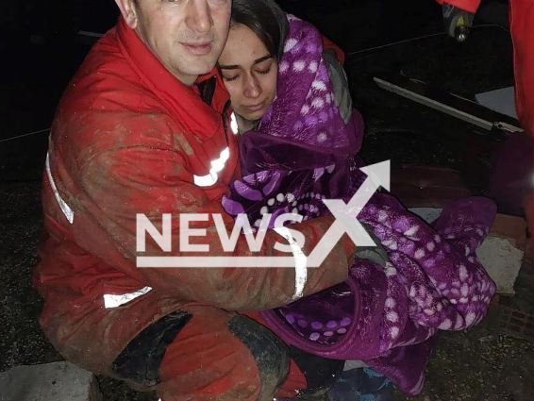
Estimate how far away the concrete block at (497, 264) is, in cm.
204.9
